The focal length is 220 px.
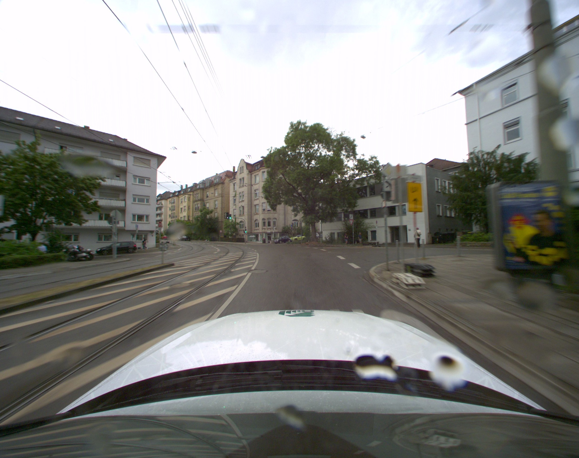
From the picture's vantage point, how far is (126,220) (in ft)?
101

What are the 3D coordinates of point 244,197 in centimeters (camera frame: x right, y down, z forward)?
(-1242, -753, 5486)

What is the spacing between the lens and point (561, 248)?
4387mm

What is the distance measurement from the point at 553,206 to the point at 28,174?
27588mm

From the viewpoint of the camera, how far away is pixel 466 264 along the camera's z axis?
8005mm

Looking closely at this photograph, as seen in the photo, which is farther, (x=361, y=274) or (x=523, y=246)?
(x=361, y=274)

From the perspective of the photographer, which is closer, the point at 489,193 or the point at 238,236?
the point at 489,193

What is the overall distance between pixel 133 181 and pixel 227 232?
25.2 metres

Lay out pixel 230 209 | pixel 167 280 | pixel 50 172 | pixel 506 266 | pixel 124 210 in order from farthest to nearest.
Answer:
pixel 230 209 > pixel 124 210 > pixel 50 172 > pixel 167 280 > pixel 506 266

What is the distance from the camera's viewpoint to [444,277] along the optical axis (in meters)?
5.94

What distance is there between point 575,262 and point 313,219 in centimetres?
2227

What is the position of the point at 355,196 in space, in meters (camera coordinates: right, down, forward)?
(8.16, -4.05, 28.33)

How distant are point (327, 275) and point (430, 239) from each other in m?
23.9

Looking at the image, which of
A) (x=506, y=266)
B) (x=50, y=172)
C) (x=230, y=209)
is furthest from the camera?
(x=230, y=209)

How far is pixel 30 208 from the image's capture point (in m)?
15.8

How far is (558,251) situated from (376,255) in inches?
330

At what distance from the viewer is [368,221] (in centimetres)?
3145

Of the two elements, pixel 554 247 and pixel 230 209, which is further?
pixel 230 209

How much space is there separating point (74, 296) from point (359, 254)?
40.7ft

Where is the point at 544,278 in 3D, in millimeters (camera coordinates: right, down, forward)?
(5066, 1006, 4364)

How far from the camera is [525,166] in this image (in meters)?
19.3

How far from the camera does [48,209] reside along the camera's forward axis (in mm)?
17105

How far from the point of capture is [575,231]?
4619mm
